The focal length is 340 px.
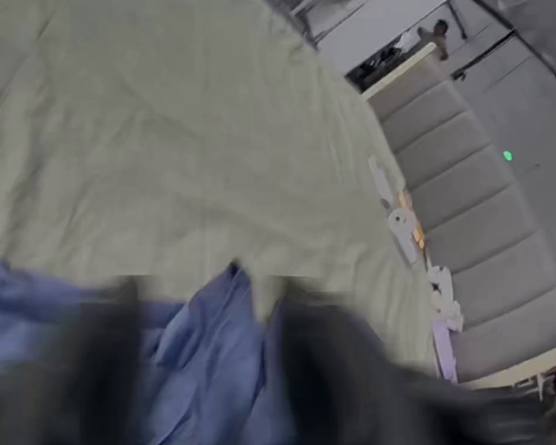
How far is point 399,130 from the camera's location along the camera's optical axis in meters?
1.19

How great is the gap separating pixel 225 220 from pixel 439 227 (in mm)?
872

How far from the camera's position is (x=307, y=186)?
507 millimetres

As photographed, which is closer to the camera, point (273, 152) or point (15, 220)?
point (15, 220)

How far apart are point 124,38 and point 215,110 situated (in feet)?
0.46

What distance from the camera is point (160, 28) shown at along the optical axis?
0.36 metres

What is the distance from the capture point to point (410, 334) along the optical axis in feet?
2.11

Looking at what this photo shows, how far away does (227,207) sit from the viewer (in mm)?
338

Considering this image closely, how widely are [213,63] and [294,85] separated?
0.28 metres

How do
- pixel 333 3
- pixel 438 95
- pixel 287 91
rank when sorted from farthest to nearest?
pixel 333 3, pixel 438 95, pixel 287 91

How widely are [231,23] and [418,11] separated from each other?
107.45 inches

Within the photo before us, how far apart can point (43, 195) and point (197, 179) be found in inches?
6.13

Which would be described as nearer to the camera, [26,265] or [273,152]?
[26,265]

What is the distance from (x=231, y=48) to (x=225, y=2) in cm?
17.9

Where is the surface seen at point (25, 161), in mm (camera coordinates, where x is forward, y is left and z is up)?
(176, 163, 32)

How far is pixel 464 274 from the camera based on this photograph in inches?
35.83

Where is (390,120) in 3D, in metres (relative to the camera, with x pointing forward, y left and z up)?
(1.224, -0.443, 0.367)

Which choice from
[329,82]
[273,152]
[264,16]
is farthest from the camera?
[329,82]

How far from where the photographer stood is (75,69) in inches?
9.10

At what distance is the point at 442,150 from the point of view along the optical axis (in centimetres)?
105.1

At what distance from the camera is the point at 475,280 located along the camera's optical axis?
885 mm

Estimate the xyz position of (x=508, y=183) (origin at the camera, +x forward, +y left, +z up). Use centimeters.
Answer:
(88.4, -69.8, 6.7)

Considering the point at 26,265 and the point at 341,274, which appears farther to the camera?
the point at 341,274
